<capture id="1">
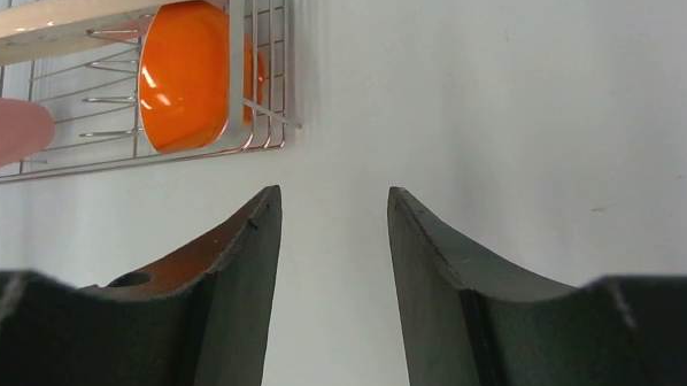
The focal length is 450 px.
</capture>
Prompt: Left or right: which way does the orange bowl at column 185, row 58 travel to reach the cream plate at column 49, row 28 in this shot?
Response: left

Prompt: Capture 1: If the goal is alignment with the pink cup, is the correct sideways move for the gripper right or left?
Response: left

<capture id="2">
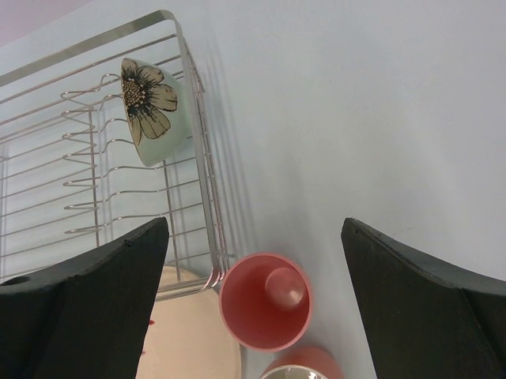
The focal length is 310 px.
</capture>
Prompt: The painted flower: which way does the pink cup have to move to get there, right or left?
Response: left

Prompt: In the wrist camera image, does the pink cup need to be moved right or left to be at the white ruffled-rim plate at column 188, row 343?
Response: left

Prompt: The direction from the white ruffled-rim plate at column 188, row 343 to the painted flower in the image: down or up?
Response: up

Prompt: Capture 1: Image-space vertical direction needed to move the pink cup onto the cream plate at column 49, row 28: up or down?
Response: up

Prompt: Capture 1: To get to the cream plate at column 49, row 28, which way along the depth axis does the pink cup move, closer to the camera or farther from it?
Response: closer

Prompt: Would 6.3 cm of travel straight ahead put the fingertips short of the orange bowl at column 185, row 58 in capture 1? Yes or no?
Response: yes

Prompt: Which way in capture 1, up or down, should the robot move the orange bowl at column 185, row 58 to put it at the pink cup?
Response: down

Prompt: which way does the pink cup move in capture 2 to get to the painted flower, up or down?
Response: up

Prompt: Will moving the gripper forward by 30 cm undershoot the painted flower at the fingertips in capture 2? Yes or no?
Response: no

